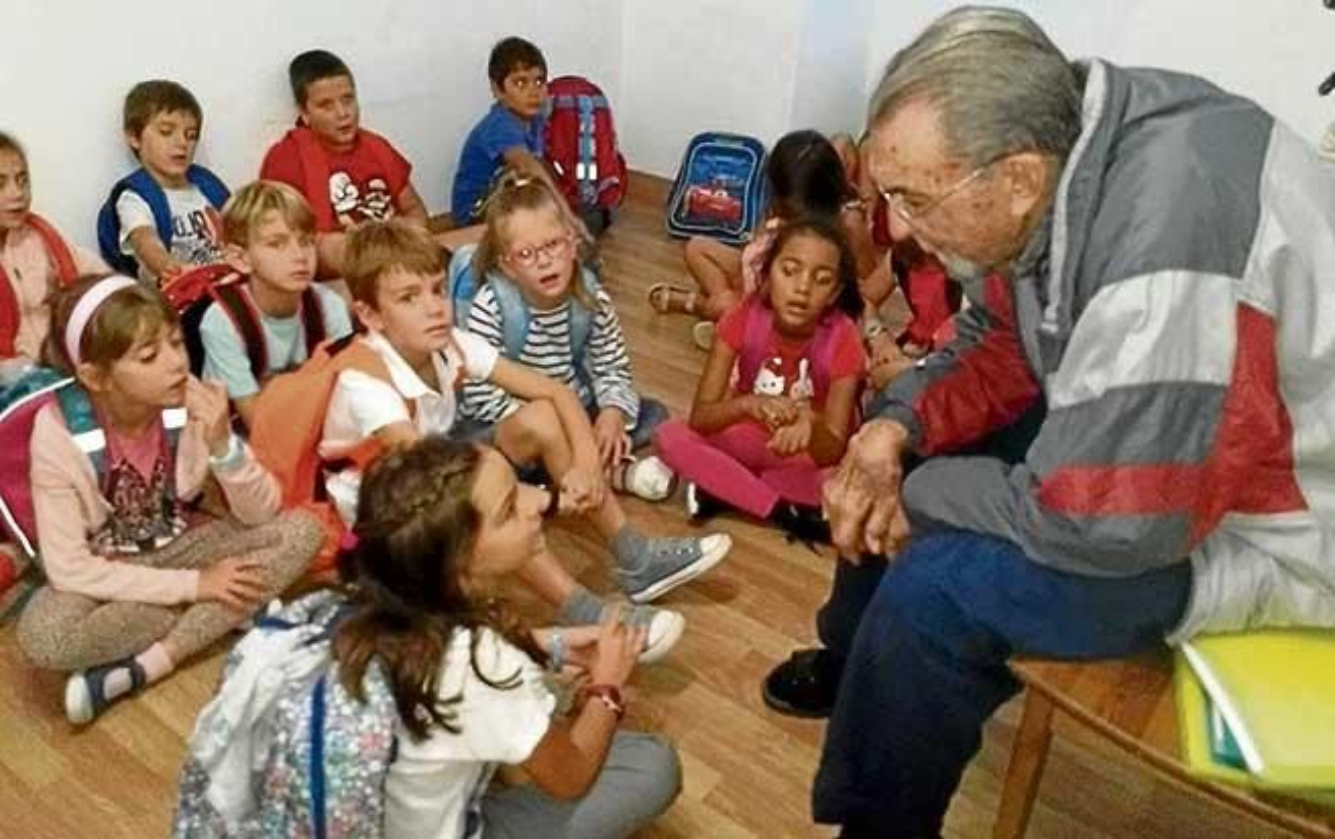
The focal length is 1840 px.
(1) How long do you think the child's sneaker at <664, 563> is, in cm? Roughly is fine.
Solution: It's about 18 centimeters long.
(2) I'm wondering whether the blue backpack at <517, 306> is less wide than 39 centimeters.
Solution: yes
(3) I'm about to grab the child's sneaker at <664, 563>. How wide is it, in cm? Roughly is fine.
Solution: Best guess: 8 centimeters.
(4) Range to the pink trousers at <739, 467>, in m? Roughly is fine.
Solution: Close to 3.09 meters.
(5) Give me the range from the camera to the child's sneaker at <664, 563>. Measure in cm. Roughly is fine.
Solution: The camera is 285 centimeters from the child's sneaker at <664, 563>.
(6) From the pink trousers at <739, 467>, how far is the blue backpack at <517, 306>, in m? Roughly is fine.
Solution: Straight line: 0.46 meters.
